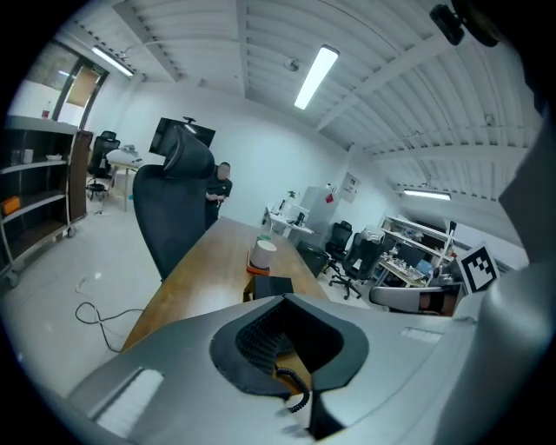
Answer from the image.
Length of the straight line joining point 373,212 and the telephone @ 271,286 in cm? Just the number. 362
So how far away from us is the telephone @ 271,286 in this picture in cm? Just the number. 32
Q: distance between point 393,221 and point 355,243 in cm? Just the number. 235
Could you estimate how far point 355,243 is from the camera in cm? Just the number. 189
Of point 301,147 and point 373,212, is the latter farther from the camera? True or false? true
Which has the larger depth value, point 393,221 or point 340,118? point 393,221
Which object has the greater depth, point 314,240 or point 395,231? point 395,231
